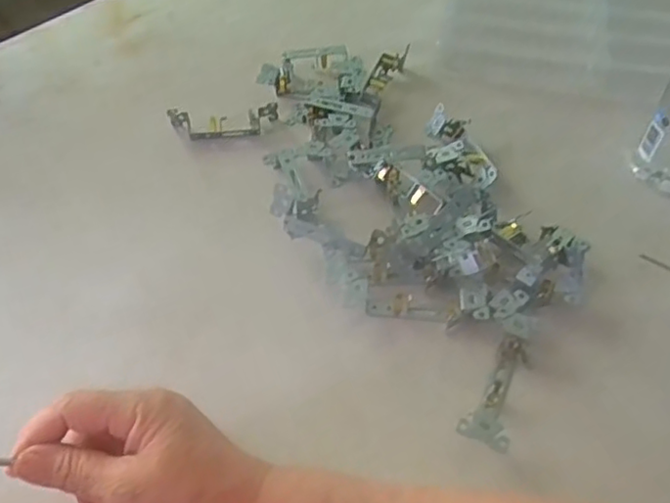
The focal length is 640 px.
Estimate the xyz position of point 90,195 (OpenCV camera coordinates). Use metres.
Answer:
(-0.218, -0.050, 0.557)

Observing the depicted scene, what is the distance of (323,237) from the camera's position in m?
0.504

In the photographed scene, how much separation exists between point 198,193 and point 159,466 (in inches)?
11.54

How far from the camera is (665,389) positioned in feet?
1.502

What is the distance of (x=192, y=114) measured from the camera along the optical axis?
651mm

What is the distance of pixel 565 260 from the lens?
0.487m

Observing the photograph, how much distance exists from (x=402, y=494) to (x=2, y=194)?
0.440m

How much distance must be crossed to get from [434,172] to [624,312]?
0.184 meters

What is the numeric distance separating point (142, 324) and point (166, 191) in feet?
0.463

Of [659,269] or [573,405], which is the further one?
[659,269]

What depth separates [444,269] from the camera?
19.50 inches

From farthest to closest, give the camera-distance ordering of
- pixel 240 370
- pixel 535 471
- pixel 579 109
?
pixel 579 109, pixel 240 370, pixel 535 471

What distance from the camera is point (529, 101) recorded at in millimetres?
664

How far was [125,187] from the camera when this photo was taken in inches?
22.24

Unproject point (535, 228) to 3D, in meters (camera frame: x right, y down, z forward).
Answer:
(0.163, -0.019, 0.531)

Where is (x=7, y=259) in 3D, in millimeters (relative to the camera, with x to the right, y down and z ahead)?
(-268, 7, 508)

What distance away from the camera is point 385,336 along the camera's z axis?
0.479 metres

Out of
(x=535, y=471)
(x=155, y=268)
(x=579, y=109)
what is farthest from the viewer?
(x=579, y=109)

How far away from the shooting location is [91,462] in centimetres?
33.4

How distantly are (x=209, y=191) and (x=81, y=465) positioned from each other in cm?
29.1

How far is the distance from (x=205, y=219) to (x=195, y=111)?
16.4 cm

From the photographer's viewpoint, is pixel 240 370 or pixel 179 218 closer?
pixel 240 370

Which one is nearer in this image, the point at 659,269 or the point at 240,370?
the point at 240,370
